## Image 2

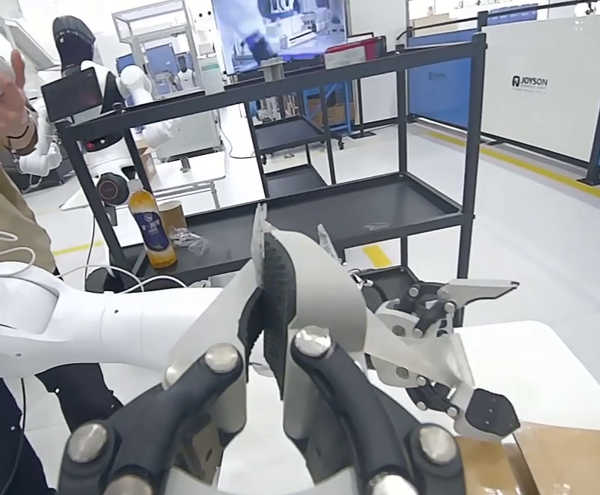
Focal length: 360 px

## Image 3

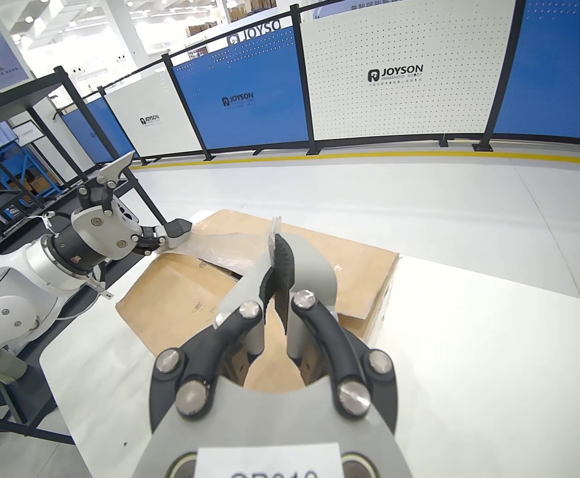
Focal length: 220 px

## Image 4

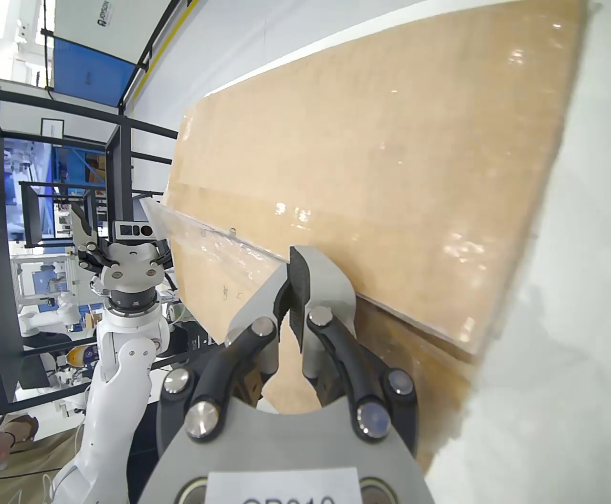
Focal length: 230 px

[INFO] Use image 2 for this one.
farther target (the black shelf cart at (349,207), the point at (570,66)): point at (570,66)
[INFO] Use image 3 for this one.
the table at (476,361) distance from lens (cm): 28.8
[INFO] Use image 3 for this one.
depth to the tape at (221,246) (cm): 32.0
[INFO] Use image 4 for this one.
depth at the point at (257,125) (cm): 18.1
